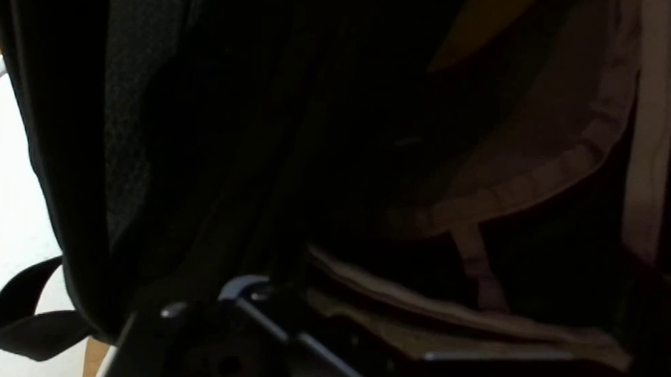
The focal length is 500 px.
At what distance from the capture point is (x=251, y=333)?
110 millimetres

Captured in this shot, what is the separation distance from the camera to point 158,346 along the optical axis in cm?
9.5

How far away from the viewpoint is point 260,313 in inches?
4.22

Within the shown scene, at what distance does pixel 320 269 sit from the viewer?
18.5cm

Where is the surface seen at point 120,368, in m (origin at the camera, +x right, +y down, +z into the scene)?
(-0.039, 0.032, 0.089)

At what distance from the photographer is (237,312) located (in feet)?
0.368

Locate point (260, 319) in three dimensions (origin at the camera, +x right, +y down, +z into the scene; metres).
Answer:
(-0.016, 0.028, 0.106)

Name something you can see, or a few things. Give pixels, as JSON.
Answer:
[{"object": "bag", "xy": [72, 151]}]

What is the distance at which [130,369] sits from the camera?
89 mm

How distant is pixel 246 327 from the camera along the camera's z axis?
11.0cm

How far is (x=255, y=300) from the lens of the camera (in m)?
0.112
